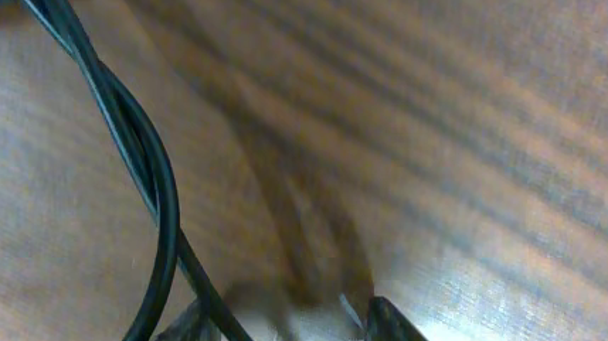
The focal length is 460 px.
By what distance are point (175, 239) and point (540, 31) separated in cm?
8.8

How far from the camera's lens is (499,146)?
0.099m

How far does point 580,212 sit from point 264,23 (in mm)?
80

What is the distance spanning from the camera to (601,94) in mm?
98

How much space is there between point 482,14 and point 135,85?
0.242ft

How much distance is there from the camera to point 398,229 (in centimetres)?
10.0

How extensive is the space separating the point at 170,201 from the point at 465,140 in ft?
0.206

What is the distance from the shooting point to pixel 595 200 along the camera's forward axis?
10.1 cm

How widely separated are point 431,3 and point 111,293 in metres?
0.092

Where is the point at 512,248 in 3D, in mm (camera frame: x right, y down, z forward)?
(46, 17, 102)

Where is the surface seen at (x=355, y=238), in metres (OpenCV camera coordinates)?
(0.011, 0.015, 0.100)

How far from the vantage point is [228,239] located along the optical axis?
99mm

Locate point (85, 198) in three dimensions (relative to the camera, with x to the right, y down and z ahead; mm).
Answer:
(-46, 6, 96)

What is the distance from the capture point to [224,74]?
9.4 centimetres

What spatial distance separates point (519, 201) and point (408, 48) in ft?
0.135

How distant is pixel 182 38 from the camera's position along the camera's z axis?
0.305ft

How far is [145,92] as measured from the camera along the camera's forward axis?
0.094m

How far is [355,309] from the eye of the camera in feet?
0.336
